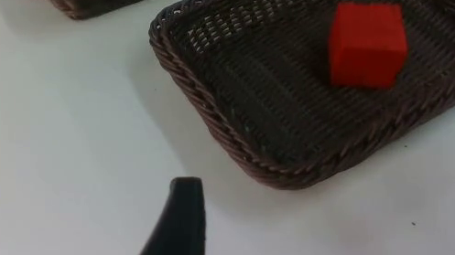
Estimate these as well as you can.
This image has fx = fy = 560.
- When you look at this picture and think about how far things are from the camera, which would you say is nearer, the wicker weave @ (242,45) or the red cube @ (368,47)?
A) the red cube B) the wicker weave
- A) the red cube
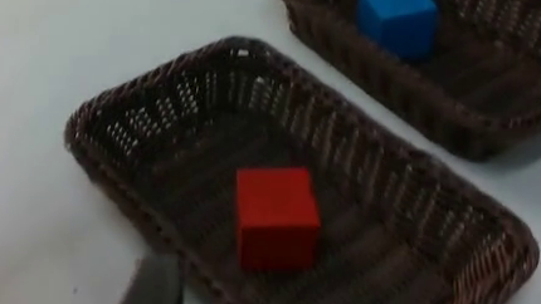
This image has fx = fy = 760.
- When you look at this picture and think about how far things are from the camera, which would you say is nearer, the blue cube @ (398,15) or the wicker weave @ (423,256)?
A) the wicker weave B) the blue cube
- A) the wicker weave
